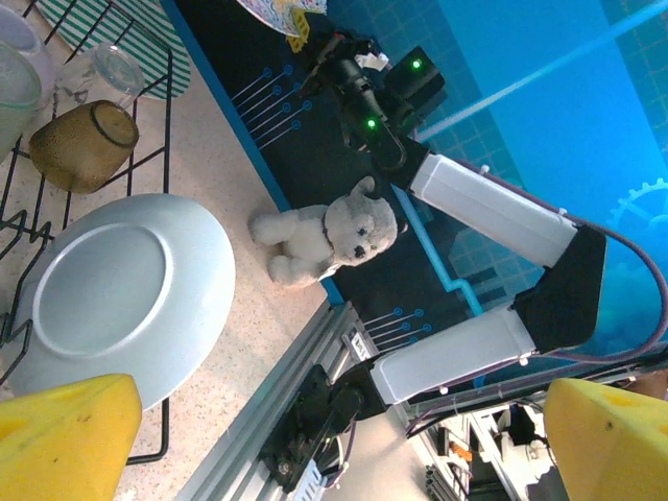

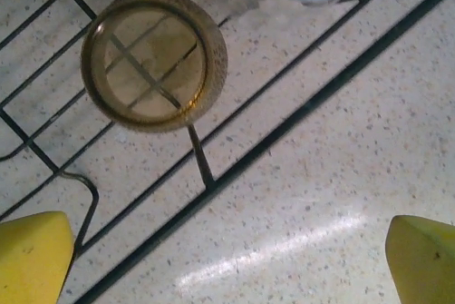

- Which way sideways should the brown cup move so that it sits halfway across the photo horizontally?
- right
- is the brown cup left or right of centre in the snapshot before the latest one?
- left
